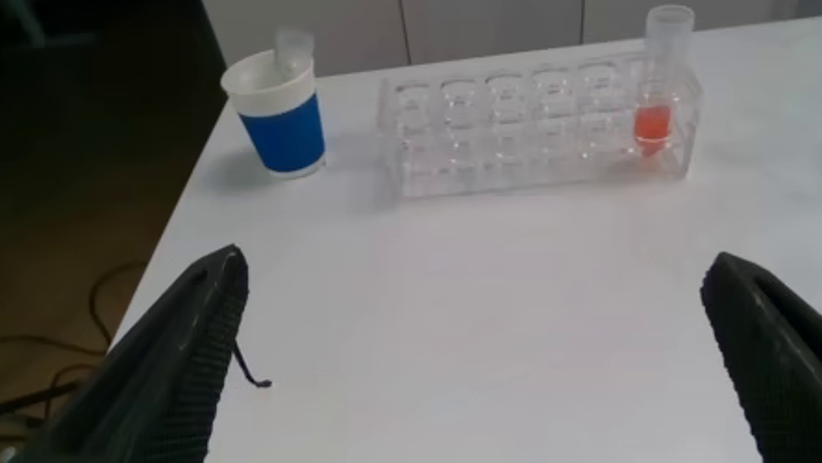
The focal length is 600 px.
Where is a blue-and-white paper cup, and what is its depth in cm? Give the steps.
Position in the image: (274, 104)
Endpoints: (256, 54), (317, 168)
Span in the image = √((317 − 256)² + (168 − 54)²) = 129 px
Physical span ≈ 11.0 cm
Depth = focal length × physical span ÷ span in the image = 600 × 11.0 ÷ 129 = 51.2 cm
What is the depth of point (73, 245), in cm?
185.5
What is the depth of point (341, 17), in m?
1.288
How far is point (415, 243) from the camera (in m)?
0.462
